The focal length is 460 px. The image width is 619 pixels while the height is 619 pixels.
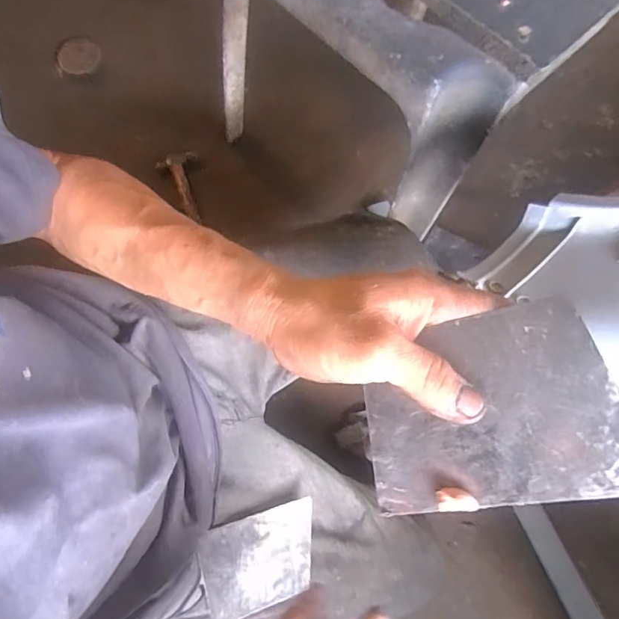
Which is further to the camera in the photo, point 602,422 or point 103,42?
point 103,42

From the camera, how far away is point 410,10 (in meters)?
0.415

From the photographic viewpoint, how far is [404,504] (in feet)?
0.815

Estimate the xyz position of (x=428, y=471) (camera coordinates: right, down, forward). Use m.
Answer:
(0.058, 0.080, 0.245)

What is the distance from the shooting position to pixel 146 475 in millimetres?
369

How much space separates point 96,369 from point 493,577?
24.03 inches

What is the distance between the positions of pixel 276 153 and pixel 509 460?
0.723 metres

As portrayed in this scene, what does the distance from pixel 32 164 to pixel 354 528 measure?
0.473m

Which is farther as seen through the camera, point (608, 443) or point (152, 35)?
point (152, 35)

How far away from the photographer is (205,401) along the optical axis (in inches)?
17.18

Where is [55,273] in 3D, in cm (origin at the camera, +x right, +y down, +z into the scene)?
(-24.1, -3.4, 41.6)

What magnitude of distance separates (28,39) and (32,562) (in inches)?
37.48

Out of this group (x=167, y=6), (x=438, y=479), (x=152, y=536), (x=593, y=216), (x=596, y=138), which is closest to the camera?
(x=438, y=479)

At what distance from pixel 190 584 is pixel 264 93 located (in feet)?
2.401

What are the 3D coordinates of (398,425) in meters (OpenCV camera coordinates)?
(0.044, 0.059, 0.249)

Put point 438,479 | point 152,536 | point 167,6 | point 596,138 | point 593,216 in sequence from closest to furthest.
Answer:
point 438,479 → point 593,216 → point 152,536 → point 167,6 → point 596,138

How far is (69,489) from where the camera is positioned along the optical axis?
314 millimetres

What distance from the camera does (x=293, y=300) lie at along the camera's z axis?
234 mm

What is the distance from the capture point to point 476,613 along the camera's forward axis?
67.2 centimetres

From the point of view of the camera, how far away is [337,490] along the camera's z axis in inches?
20.85

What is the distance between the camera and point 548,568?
26.76 inches

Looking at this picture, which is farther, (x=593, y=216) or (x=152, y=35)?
(x=152, y=35)

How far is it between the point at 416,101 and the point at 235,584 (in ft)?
1.558
